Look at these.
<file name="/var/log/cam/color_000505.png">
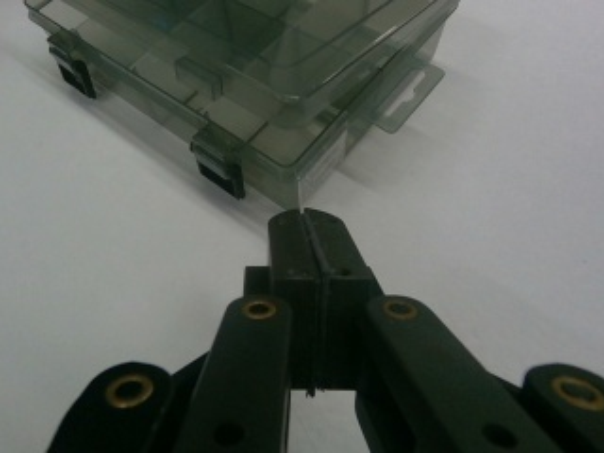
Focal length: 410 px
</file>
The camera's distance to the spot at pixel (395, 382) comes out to 0.062m.
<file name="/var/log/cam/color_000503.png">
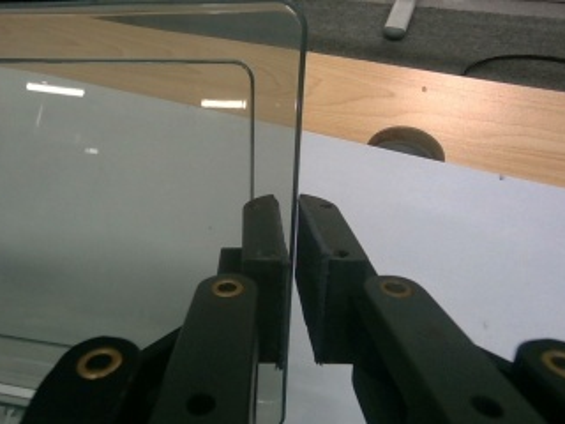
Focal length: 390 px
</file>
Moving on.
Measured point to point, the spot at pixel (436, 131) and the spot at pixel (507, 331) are 0.140m apart.
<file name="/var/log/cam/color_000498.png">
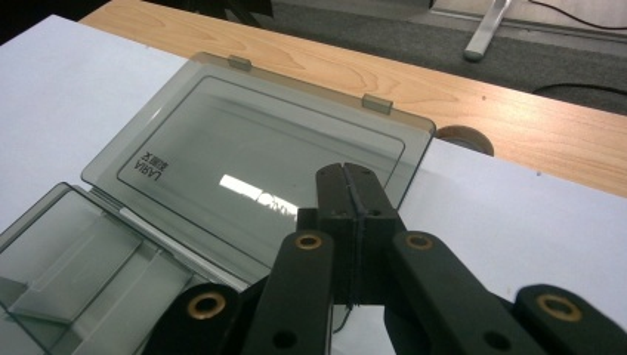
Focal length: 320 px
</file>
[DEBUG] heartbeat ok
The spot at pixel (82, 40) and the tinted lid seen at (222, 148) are 0.295m apart.
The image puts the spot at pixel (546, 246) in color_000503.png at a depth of 0.203m.
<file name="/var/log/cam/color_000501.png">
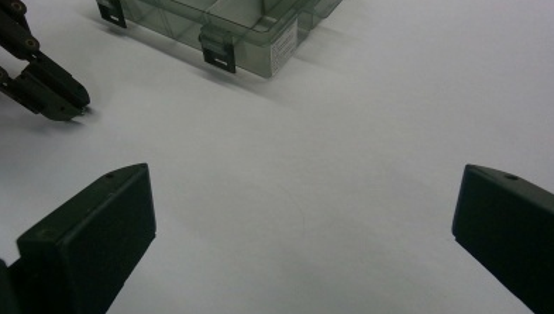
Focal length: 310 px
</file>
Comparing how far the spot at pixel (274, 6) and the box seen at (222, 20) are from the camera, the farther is the spot at pixel (274, 6).
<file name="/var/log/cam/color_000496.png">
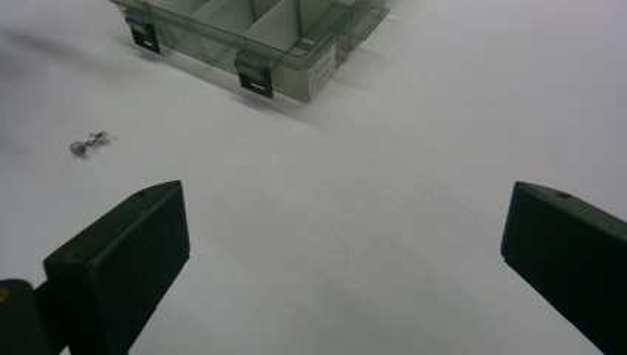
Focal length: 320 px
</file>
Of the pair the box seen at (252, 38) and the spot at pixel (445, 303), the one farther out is the box seen at (252, 38).
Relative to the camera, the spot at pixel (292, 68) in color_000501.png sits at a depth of 0.235m.
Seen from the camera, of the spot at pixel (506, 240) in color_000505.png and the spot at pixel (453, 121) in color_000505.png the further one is the spot at pixel (453, 121) in color_000505.png.
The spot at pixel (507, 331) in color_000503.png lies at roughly 0.184m from the camera.
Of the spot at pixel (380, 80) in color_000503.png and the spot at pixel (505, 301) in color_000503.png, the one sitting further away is the spot at pixel (380, 80) in color_000503.png.
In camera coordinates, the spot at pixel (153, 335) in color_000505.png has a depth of 0.173m.
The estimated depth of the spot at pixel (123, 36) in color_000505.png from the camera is 0.215m.
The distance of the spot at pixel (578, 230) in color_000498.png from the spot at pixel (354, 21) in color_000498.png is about 1.457m.
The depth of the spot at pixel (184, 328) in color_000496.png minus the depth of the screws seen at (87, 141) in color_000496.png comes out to -0.070m.
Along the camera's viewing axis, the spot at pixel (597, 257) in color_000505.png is 0.184m out.
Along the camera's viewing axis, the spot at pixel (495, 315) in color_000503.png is 0.188m out.
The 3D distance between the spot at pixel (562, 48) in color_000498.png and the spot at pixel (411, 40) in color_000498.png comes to 0.545m.
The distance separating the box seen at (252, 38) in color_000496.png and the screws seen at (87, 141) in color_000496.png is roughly 0.140m.
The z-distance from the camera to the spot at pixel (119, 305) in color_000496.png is 0.062m.
